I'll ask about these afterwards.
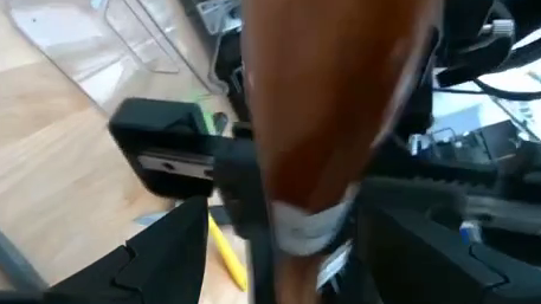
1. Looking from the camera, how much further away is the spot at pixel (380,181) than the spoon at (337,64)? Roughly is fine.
Approximately 6 cm.
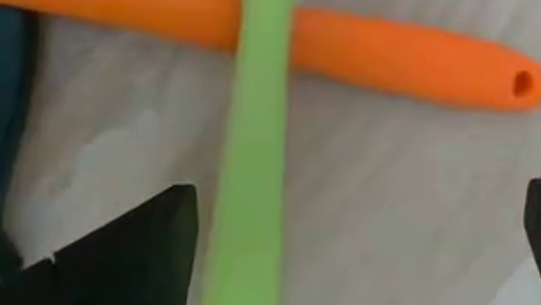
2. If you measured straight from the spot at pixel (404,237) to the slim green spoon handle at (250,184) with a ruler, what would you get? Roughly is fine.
Approximately 5 cm.
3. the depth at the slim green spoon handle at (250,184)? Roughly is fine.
Approximately 12 cm.
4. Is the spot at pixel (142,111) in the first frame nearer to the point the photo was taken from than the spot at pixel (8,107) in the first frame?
Yes.
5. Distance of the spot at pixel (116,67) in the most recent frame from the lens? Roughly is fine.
Approximately 13 cm.
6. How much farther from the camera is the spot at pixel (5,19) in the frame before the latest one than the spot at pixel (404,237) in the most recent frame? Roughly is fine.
12 cm.
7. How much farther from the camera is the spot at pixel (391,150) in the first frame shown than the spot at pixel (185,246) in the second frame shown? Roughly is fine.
3 cm.
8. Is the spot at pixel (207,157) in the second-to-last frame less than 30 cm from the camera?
Yes.
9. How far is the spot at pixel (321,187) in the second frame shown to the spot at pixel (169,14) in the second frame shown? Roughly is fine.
Approximately 6 cm.
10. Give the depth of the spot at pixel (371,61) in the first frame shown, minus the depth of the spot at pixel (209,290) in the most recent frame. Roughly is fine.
-7 cm.
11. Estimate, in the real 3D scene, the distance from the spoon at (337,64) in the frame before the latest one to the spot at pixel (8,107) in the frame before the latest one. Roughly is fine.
Approximately 27 cm.
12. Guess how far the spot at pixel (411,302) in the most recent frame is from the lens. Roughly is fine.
Approximately 15 cm.
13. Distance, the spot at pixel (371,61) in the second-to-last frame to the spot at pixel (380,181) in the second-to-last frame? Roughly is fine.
Approximately 7 cm.
